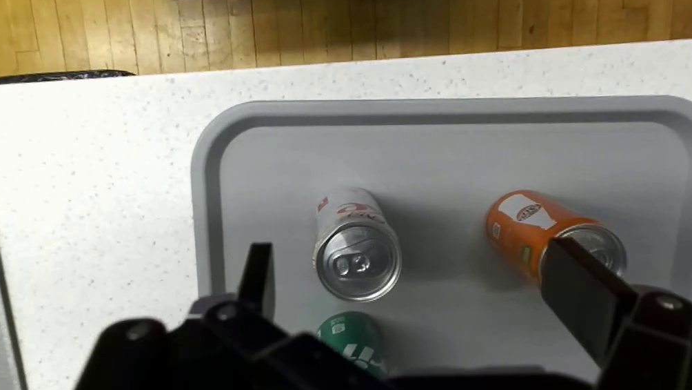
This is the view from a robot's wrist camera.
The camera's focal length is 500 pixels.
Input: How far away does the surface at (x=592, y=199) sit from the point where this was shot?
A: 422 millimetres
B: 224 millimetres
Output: A
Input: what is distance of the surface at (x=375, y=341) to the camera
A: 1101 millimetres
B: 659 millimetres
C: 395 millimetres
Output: C
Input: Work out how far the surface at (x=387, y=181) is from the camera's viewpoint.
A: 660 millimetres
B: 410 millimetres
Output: B
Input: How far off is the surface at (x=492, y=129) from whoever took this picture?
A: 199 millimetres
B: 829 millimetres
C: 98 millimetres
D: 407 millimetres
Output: D
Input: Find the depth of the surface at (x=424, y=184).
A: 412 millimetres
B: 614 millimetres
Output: A
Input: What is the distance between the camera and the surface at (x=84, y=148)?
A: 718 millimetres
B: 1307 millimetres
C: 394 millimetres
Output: C
